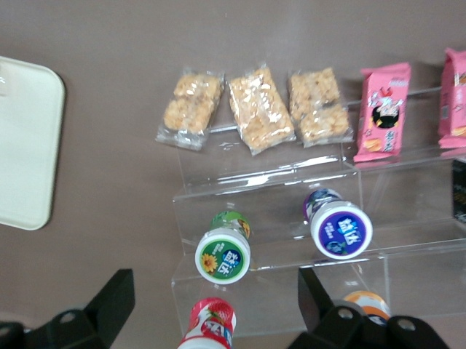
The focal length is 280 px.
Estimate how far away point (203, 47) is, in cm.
41.1
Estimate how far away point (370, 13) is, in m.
0.389
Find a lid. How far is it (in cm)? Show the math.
Pixel: (222, 258)
Endpoints: (222, 227), (222, 283)
Size in the image = 283 - 227 = 56 px
Physical size: about 5.7 cm
Distance = focal length * physical size / size in the image = 280 * 5.7 / 56 = 28.5 cm
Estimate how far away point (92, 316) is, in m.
0.104
